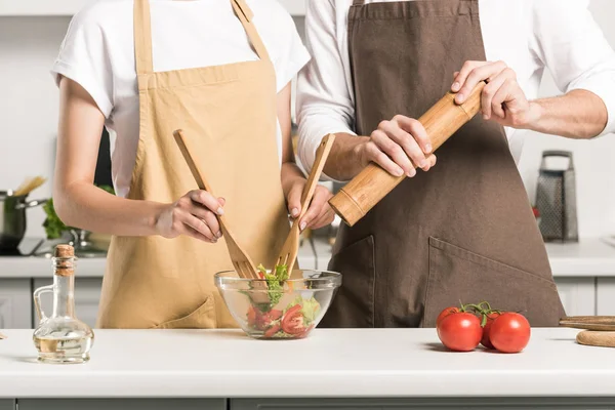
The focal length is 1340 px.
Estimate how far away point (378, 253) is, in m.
2.345
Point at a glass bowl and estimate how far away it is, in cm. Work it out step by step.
Location: (279, 302)
Edges: (227, 304), (332, 298)
Span in pixels = sqrt((332 - 227)**2 + (304 - 298)**2) = 105 px
Real span ~ 15.8 cm
Distance = focal length * real span / span in pixels = 1340 * 15.8 / 105 = 201.6 cm
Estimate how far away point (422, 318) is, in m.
2.288
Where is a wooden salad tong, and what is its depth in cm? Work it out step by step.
Location: (229, 238)
Edges: (176, 130), (250, 278)
Span in pixels = sqrt((250 - 176)**2 + (278 - 130)**2) = 165 px
Real span ~ 25.2 cm
Distance = focal length * real span / span in pixels = 1340 * 25.2 / 165 = 204.7 cm
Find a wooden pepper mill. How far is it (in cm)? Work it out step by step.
Location: (386, 181)
Edges: (339, 214), (485, 83)
Span in pixels = sqrt((485 - 339)**2 + (214 - 83)**2) = 196 px
Real span ~ 30.3 cm
Distance = focal length * real span / span in pixels = 1340 * 30.3 / 196 = 207.2 cm
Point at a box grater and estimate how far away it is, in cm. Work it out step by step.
Location: (557, 200)
Edges: (555, 151), (560, 241)
Span in pixels = sqrt((560 - 555)**2 + (241 - 151)**2) = 90 px
Real span ~ 25.0 cm
Distance = focal length * real span / span in pixels = 1340 * 25.0 / 90 = 372.2 cm
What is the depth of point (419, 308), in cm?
229.5
